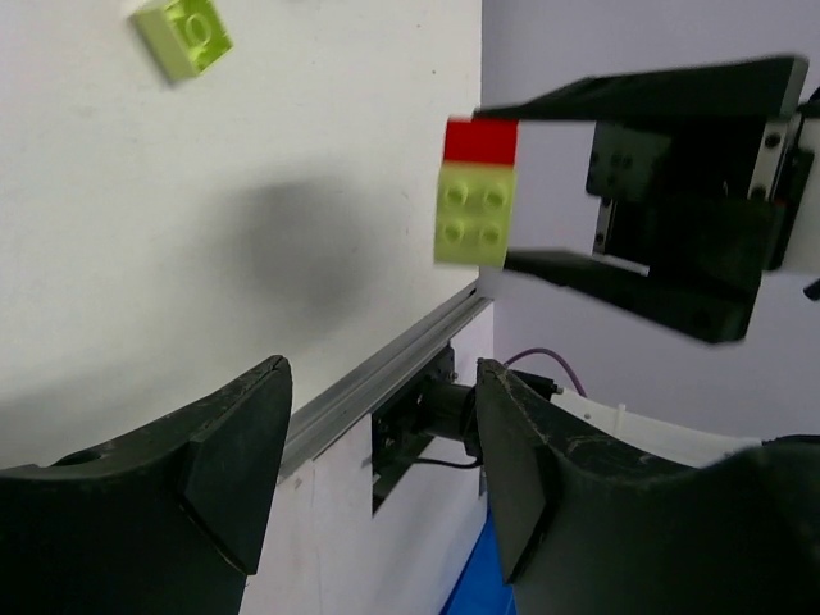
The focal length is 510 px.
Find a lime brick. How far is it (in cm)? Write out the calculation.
Position in the image: (477, 192)
Edges: (471, 264), (478, 164)
Apparent span = sqrt((478 - 471)^2 + (264 - 164)^2) = 100 px
Actual span ≈ 4.2 cm
Depth = focal length * actual span / apparent span = 510 * 4.2 / 100 = 21.4 cm
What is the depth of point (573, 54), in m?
0.647
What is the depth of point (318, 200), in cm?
37.4
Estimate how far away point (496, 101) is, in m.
0.703
